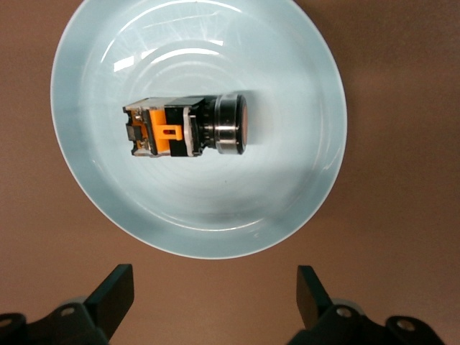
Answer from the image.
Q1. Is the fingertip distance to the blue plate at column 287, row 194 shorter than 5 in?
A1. Yep.

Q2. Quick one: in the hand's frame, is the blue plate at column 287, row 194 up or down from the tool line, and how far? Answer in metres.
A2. up by 0.046

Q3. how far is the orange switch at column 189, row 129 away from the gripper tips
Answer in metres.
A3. 0.089

